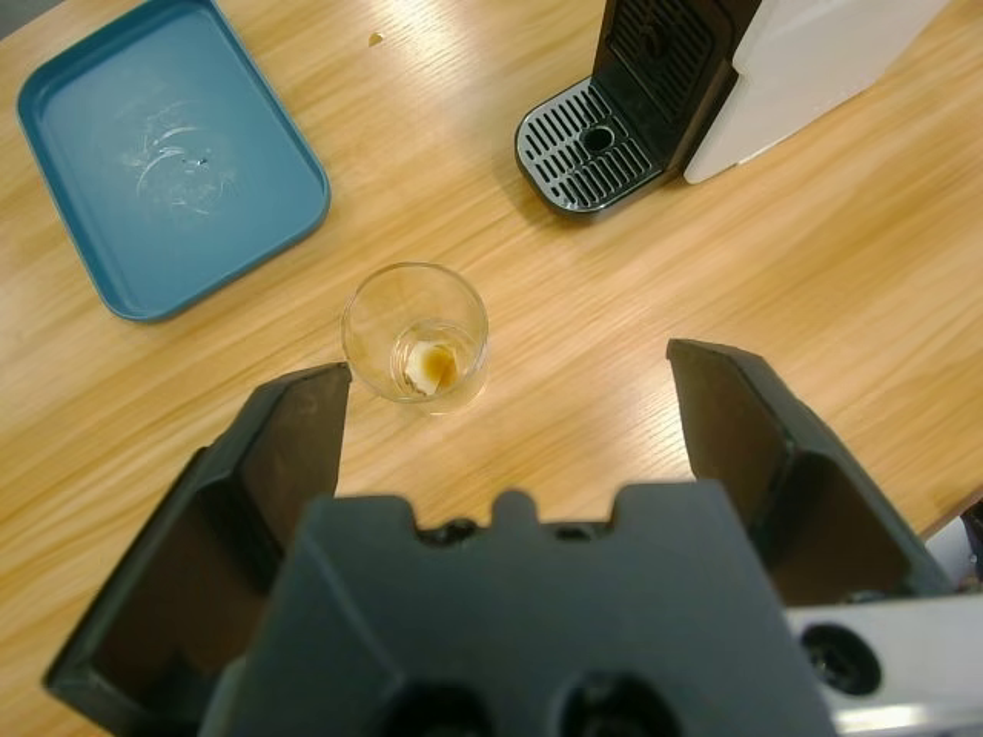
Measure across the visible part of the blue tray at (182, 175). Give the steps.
True span ≈ 17.1 cm
Opposite edges: (62, 215), (271, 91)
Apparent span = √((271 - 62)² + (215 - 91)²) = 243 px
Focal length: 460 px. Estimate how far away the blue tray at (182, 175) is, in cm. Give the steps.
Depth = focal length × true span / apparent span = 460 × 17.1 / 243 = 32.4 cm
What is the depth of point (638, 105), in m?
0.28
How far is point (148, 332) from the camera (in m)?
0.30
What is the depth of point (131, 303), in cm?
30.7
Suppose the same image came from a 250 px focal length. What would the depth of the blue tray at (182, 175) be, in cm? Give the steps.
Depth = focal length × true span / apparent span = 250 × 17.1 / 243 = 17.6 cm
